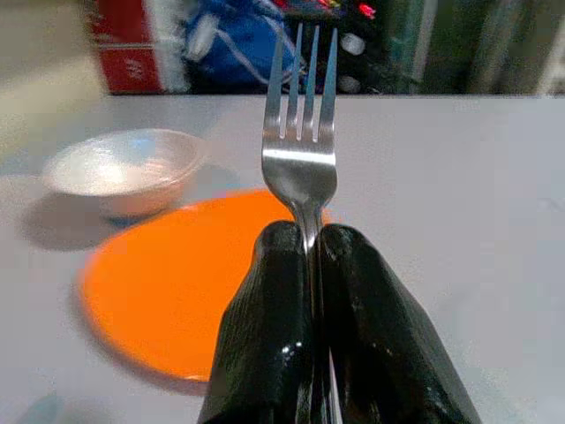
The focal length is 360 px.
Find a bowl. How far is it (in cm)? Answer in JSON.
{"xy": [132, 172], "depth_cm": 41.9}
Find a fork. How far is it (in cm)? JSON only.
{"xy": [298, 163], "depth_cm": 11.7}
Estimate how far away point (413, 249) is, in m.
0.330
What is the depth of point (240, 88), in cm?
86.7
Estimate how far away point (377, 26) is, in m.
1.028
